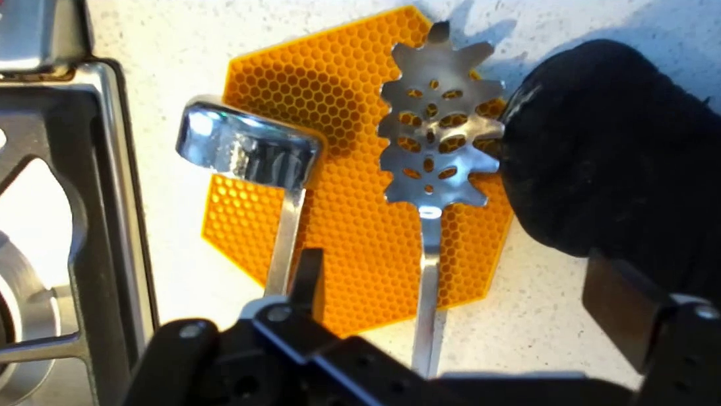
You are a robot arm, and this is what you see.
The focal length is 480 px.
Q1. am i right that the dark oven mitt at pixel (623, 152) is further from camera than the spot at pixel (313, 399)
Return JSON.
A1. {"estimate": true}

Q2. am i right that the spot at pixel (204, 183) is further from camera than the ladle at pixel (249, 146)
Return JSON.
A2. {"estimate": true}

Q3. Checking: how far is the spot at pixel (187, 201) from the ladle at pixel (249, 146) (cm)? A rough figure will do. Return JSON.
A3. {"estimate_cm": 9}

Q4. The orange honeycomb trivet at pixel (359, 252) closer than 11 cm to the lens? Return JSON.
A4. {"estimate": false}

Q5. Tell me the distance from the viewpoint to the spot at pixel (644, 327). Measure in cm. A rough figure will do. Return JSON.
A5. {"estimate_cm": 13}

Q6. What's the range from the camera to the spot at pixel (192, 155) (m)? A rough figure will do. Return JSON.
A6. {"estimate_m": 0.20}

